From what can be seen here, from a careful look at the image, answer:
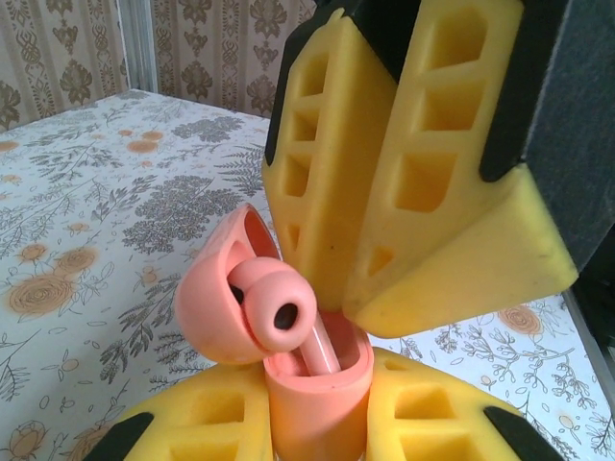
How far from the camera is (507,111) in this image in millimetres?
50

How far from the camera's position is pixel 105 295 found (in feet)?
0.965

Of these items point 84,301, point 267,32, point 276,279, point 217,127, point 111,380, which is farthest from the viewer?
point 267,32

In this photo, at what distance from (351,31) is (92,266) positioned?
1.038 ft

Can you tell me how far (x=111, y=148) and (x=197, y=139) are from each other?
11.7 cm

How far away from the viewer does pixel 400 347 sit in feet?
0.957

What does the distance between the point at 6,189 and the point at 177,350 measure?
11.46 inches

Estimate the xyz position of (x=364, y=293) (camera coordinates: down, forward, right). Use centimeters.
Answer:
(1.1, 6.6, 1.0)

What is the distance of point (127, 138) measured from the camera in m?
0.529

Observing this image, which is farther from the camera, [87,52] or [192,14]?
[192,14]

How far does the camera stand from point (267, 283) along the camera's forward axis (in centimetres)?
6.0

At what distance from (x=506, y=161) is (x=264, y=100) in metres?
0.728

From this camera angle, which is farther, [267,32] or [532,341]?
[267,32]

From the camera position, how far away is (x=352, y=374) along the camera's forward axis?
0.066 m

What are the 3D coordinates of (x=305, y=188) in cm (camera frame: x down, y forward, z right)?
(-1.0, 9.2, -0.1)

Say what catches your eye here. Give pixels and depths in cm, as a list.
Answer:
- coral-pink charging case [323, 408]: 6.4 cm

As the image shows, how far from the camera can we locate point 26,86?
54.9 centimetres

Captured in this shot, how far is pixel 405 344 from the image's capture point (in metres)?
0.294
